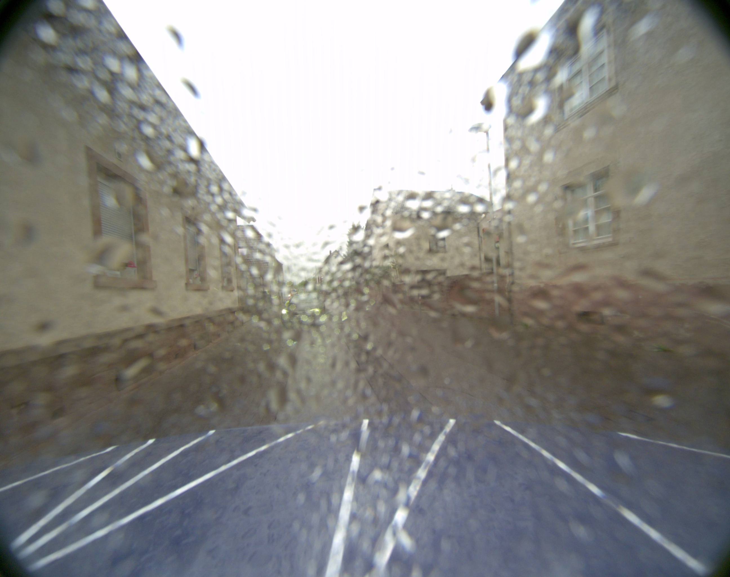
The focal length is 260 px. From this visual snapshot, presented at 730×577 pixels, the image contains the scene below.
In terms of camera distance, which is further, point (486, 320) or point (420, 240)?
point (420, 240)

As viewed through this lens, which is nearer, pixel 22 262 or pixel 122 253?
pixel 22 262

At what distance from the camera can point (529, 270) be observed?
709 centimetres

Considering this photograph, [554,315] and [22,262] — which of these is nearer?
[22,262]

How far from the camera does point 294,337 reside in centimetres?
920

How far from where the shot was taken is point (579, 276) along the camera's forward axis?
5.73 metres

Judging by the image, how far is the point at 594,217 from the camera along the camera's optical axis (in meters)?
5.52

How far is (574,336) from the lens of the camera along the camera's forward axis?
5.89 m

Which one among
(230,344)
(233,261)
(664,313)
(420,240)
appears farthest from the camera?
(420,240)

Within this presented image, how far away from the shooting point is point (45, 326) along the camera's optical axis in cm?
304

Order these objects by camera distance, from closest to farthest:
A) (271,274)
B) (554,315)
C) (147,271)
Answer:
(147,271) → (554,315) → (271,274)

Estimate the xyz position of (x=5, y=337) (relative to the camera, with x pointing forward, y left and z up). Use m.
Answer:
(2.64, 3.72, -0.47)

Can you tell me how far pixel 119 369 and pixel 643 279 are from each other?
356 inches

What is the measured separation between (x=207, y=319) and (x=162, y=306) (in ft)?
7.07

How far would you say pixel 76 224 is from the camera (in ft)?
11.7

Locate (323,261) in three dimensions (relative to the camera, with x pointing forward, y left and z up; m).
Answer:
(69.45, 11.70, 8.11)

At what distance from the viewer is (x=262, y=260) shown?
2310 centimetres

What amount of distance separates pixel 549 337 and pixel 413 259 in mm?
12329

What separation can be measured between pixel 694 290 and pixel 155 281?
31.1 ft

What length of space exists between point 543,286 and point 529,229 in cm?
159

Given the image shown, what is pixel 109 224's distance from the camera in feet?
14.3

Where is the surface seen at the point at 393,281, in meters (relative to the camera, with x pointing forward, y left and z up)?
(20.49, -2.15, 0.77)

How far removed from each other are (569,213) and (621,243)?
1490 mm
